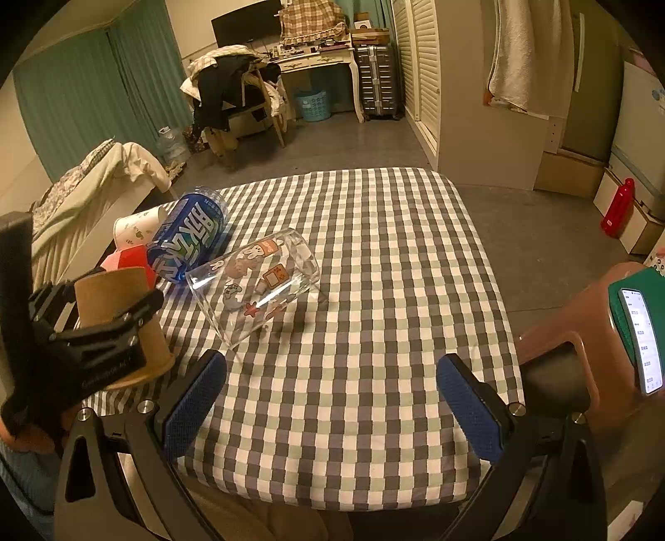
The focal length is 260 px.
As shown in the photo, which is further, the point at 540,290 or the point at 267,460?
the point at 540,290

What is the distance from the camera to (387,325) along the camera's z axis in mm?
196

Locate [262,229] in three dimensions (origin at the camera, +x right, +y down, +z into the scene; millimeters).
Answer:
(-83, -60, 298)

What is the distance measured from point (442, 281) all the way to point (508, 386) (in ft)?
0.355

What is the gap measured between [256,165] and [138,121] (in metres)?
2.476

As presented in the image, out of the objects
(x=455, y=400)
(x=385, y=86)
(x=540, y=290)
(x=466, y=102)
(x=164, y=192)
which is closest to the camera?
(x=455, y=400)

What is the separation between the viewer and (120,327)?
0.384 ft

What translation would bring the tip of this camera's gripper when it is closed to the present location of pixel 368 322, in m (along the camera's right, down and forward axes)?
(0.028, -0.002, 0.071)

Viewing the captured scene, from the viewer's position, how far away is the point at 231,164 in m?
1.735

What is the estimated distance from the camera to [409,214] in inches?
10.73

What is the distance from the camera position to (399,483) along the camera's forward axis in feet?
0.392

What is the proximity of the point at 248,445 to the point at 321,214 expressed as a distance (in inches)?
9.89

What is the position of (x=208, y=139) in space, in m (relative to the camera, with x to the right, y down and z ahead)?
(-0.970, -1.104, 1.630)

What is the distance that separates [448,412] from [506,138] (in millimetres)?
1283

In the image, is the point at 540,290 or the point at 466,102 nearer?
the point at 540,290

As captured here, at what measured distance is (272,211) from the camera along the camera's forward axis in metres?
0.320

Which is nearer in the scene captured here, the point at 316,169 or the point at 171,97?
the point at 316,169

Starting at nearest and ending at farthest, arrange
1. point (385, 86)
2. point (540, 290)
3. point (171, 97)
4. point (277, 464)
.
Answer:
point (277, 464) → point (540, 290) → point (385, 86) → point (171, 97)

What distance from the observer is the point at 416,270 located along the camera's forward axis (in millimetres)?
225

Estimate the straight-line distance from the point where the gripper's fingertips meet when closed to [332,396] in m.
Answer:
0.058

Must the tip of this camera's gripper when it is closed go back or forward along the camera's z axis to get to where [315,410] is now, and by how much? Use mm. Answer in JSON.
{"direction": "forward", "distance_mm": 32}

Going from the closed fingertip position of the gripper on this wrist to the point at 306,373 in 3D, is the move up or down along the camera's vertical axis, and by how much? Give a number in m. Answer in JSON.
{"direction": "down", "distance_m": 0.033}

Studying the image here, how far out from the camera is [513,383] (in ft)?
0.471

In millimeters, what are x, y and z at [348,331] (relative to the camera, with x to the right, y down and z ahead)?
(13, 41, 198)

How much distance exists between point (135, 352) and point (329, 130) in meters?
2.186

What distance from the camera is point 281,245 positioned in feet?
0.626

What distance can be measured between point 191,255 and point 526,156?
1.438 metres
